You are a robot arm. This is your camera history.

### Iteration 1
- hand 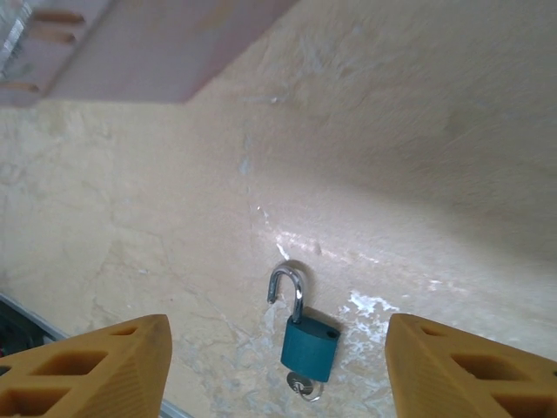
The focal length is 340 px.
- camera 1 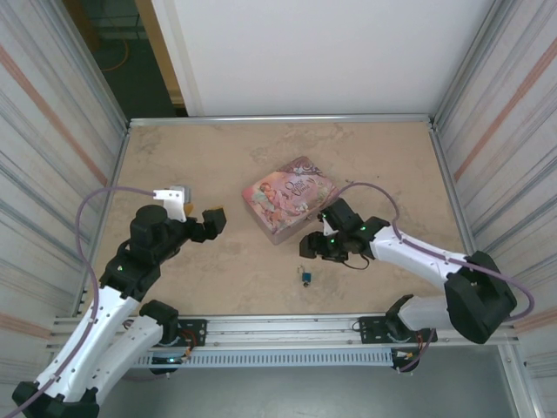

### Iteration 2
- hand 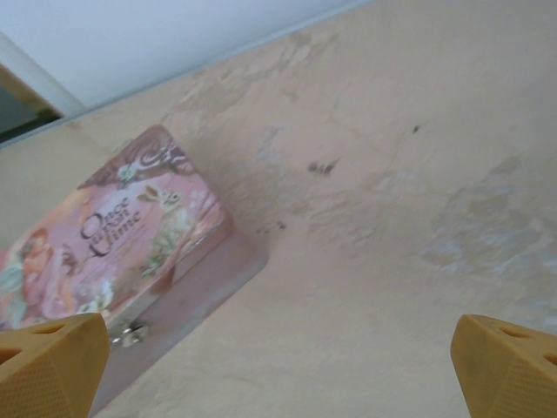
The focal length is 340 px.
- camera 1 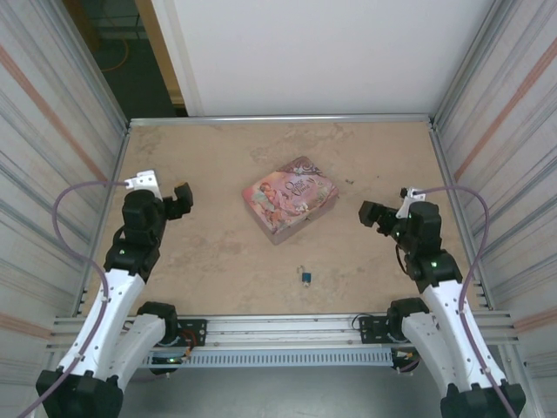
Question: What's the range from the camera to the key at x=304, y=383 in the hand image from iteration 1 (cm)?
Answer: 16.8 centimetres

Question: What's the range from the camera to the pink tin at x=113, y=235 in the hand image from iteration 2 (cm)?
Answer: 30.2 centimetres

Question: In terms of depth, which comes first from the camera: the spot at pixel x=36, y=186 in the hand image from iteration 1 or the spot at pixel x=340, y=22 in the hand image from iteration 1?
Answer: the spot at pixel x=340, y=22 in the hand image from iteration 1

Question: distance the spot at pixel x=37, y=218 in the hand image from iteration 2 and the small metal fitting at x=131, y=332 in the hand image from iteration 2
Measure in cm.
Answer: 37.5 centimetres

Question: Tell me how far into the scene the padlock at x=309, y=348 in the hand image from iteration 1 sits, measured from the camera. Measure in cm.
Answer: 15.4 centimetres

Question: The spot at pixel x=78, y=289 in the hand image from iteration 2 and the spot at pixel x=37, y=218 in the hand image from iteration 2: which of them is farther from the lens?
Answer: the spot at pixel x=37, y=218 in the hand image from iteration 2

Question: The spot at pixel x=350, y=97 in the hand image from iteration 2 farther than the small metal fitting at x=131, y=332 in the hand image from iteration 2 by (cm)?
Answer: 12.9 centimetres

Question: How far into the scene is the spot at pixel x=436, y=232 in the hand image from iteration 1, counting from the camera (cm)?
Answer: 12.5 centimetres

